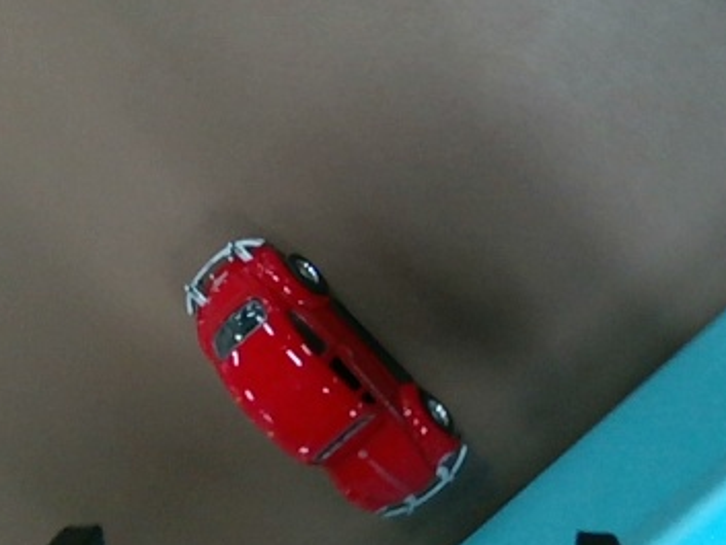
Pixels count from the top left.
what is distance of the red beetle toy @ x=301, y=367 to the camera Approx. 25.5 centimeters.
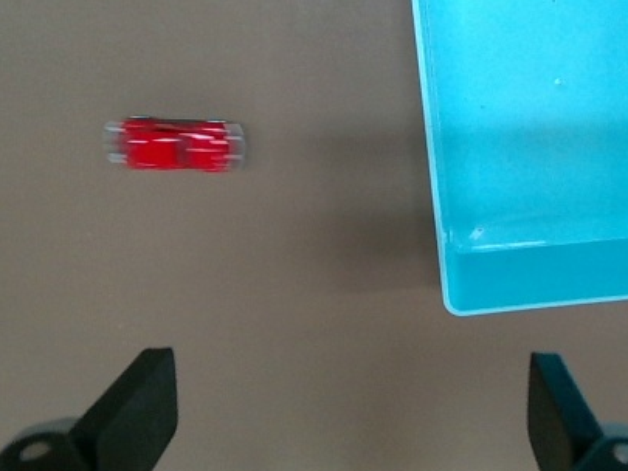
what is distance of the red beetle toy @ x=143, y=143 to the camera Approx. 53.0 centimeters.
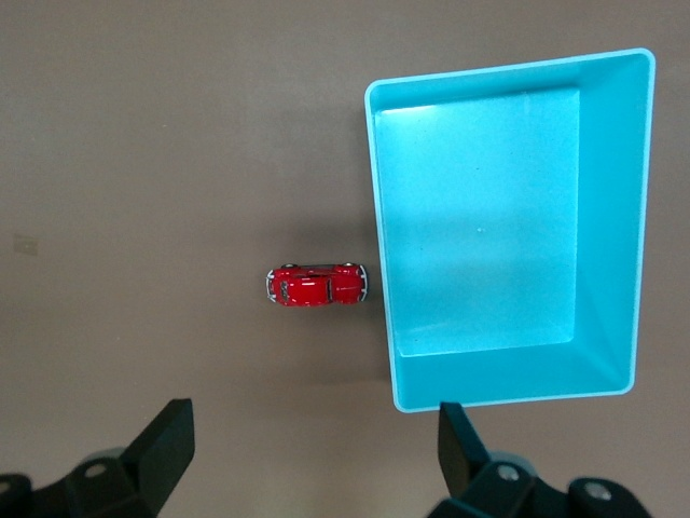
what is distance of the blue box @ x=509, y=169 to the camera Approx. 46.0 centimeters.
